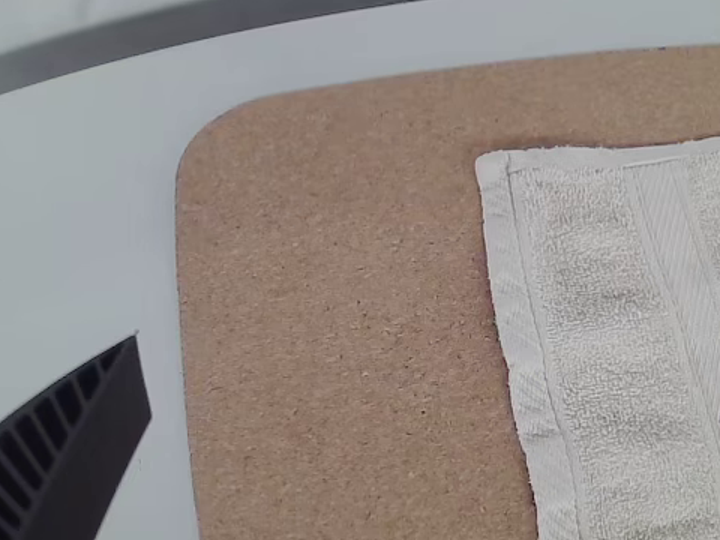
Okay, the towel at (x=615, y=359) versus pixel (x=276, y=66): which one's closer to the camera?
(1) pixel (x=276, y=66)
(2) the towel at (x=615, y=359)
(2) the towel at (x=615, y=359)
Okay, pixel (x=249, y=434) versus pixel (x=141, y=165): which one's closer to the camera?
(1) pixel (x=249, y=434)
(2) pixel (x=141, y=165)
(1) pixel (x=249, y=434)
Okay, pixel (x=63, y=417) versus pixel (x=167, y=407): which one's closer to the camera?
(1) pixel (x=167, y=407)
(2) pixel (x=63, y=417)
(2) pixel (x=63, y=417)
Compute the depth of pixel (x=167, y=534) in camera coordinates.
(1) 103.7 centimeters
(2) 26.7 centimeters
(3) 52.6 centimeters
(2) 26.7 centimeters
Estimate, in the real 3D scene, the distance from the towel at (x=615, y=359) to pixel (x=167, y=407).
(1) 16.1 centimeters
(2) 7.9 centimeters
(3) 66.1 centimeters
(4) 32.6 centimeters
(1) 16.1 centimeters
